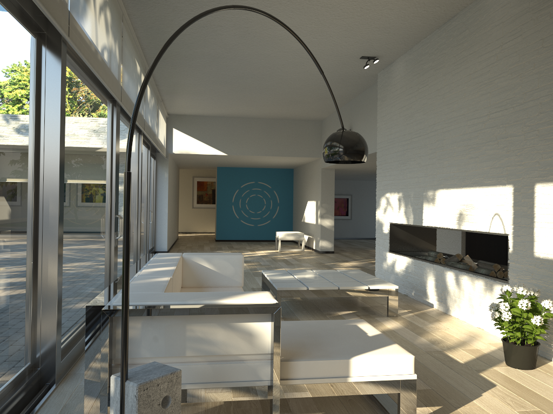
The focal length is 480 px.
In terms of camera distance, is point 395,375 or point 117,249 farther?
point 117,249

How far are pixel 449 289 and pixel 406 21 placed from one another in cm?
282

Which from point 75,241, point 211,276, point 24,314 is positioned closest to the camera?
point 24,314

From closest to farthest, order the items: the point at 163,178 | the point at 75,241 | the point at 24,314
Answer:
the point at 24,314 → the point at 75,241 → the point at 163,178

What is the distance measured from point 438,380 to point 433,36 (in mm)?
3810

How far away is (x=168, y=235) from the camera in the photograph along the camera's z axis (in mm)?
10694

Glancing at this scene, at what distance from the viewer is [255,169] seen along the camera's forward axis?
14206mm

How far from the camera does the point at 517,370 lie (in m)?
3.23

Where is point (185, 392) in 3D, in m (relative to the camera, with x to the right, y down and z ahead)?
(-0.41, 0.87, 2.17)

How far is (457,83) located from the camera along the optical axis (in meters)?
4.81

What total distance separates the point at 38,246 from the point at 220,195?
441 inches

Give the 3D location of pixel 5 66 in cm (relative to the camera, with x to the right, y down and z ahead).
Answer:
(-135, -67, 238)

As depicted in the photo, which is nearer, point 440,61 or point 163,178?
point 440,61

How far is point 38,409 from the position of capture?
2501mm

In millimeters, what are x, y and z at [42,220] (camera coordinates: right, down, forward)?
(-1387, 115, 2844)

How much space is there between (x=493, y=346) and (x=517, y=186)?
129cm

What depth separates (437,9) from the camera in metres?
4.72

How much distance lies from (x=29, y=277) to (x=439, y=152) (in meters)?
4.08

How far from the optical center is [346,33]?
540 cm

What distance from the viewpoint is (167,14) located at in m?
4.93

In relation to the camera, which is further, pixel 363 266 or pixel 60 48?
pixel 363 266

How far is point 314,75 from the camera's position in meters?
7.16

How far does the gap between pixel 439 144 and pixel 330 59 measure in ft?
6.73
